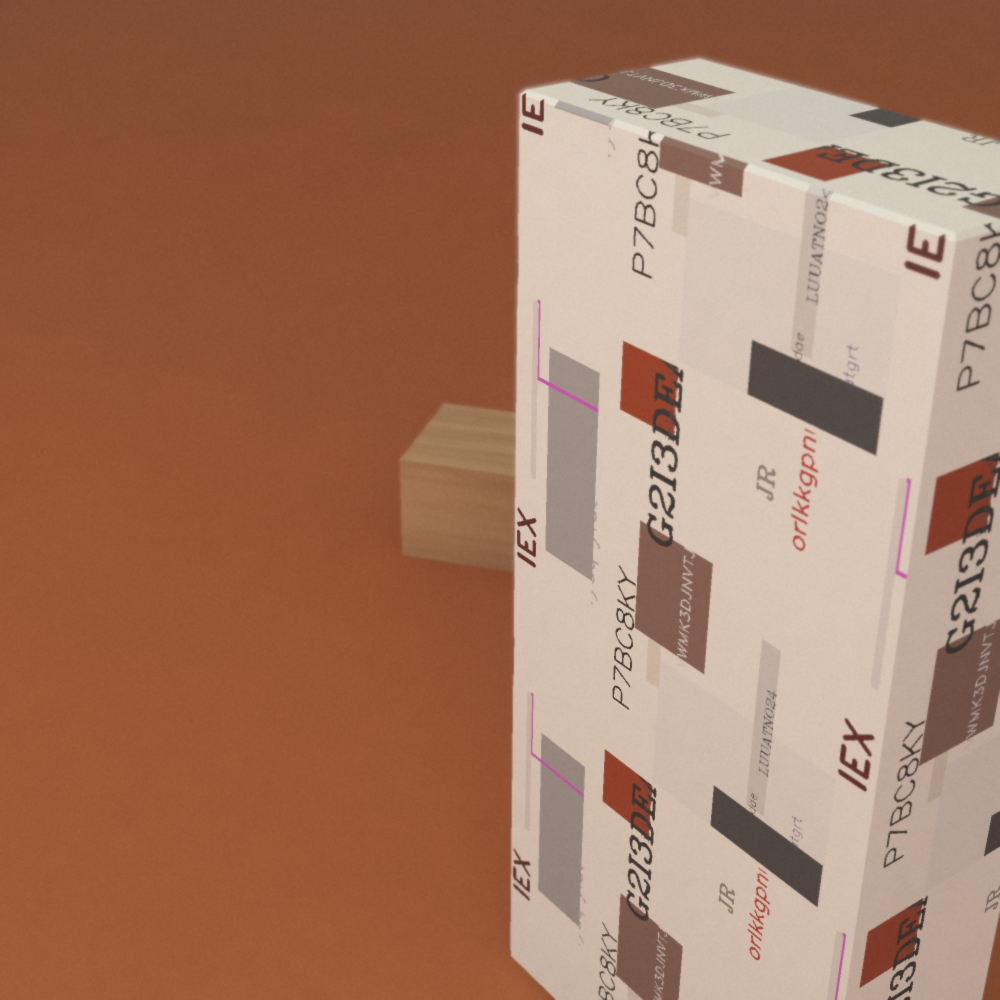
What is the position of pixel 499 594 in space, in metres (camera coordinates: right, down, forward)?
(0.000, 0.028, 0.474)

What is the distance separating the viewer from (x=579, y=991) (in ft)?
1.060

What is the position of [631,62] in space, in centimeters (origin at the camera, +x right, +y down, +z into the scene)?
(8.8, -29.2, 107.0)

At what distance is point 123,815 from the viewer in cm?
38.5

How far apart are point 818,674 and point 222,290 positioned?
50.0cm

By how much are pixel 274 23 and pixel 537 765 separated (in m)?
0.965

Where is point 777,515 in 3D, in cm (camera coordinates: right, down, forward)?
(4.1, 0.2, 23.4)

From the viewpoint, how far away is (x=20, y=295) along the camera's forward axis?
687mm

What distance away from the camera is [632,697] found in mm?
278

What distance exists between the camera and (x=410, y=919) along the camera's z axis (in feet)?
1.161

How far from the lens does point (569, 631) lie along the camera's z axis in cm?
28.8

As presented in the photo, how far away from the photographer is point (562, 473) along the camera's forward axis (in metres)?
0.276

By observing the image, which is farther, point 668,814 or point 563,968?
point 563,968

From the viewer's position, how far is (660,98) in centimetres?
25.1

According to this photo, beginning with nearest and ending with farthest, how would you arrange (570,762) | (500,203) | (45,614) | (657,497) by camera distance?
(657,497) → (570,762) → (45,614) → (500,203)

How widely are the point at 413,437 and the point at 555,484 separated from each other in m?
0.292

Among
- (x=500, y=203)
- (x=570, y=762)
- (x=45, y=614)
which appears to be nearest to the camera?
(x=570, y=762)

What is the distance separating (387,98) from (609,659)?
2.491 feet

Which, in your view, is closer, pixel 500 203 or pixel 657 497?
pixel 657 497

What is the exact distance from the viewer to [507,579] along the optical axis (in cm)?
48.2

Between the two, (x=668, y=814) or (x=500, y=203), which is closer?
(x=668, y=814)

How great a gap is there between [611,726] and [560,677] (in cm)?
1.5

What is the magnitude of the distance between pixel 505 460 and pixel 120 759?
145mm
